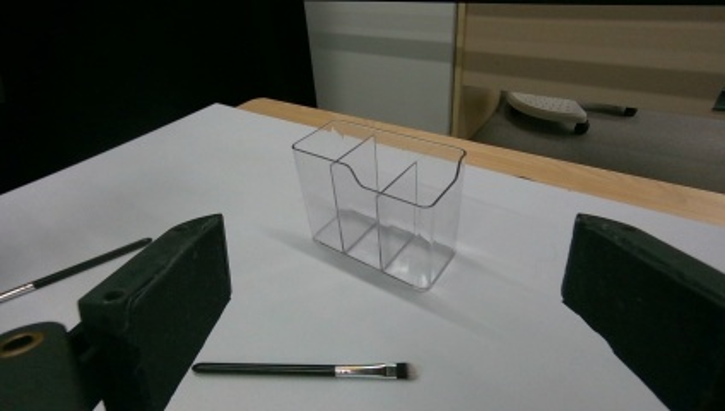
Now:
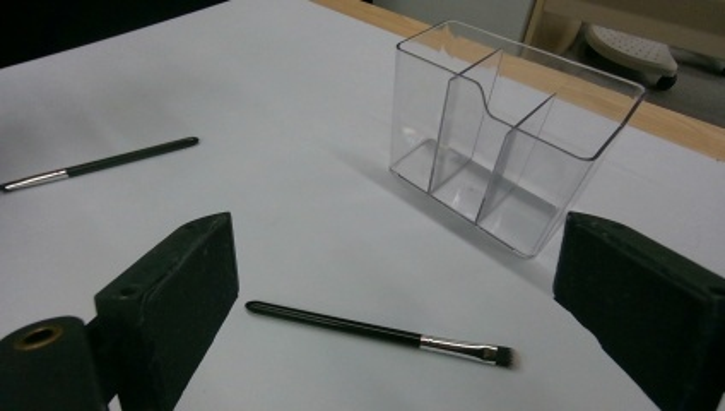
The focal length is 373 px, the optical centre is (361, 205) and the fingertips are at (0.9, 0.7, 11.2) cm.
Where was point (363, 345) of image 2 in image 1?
[289, 383]
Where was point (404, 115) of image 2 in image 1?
[311, 196]
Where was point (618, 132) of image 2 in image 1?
[453, 183]
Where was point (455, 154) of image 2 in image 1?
[367, 219]
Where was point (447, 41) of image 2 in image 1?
[331, 137]
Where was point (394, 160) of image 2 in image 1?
[314, 231]
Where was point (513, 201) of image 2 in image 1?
[413, 248]
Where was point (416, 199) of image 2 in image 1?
[333, 259]
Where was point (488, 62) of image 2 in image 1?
[361, 148]
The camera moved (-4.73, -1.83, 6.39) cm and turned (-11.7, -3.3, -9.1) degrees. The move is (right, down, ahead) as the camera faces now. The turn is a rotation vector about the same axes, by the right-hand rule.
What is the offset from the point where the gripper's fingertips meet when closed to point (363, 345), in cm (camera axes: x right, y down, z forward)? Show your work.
Same point in image 1: (289, 383)
Lens distortion: small
Corrected for the turn = (289, 383) rotated by (11.7, 3.3, 9.1) degrees = (296, 285)
Parallax in x = 296 - 363 = -67 px
Pixels from centre = 296 - 361 = -65 px
Depth = (focal length * move right - pixels from centre * move ahead) / parallax = (373 * (-4.73) - (-65) * 6.39) / (-67) = (-1764.29 - (-415.35)) / (-67) = -1348.94 / (-67) = 20.1 cm
Right of the camera = (x - centre x) * depth / focal length = (363 - 361) * 20.1 / 373 = 0.1 cm
Down from the camera = (y - centre y) * depth / focal length = (345 - 205) * 20.1 / 373 = 7.5 cm
From the fingertips = (right, down, depth) - fingertips = (0.1, 7.5, 20.1) - (0.9, 0.7, 11.2) = (-0.8, 6.8, 8.9) cm
Would the fingertips close on that exact spot? no
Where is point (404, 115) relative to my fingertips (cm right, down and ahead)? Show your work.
Same point in image 1: (311, 196)
Lens distortion: small
Corrected for the turn = (311, 196) rotated by (11.7, 3.3, 9.1) degrees = (340, 113)
Parallax in x = 340 - 404 = -64 px
Pixels from centre = 340 - 361 = -21 px
Depth = (focal length * move right - pixels from centre * move ahead) / parallax = (373 * (-4.73) - (-21) * 6.39) / (-64) = (-1764.29 - (-134.19)) / (-64) = -1630.1 / (-64) = 25.5 cm
Right of the camera = (x - centre x) * depth / focal length = (404 - 361) * 25.5 / 373 = 2.9 cm
Down from the camera = (y - centre y) * depth / focal length = (115 - 205) * 25.5 / 373 = -6.2 cm
From the fingertips = (right, down, depth) - fingertips = (2.9, -6.2, 25.5) - (0.9, 0.7, 11.2) = (2.0, -6.9, 14.3) cm
Would the fingertips close on that exact spot? no
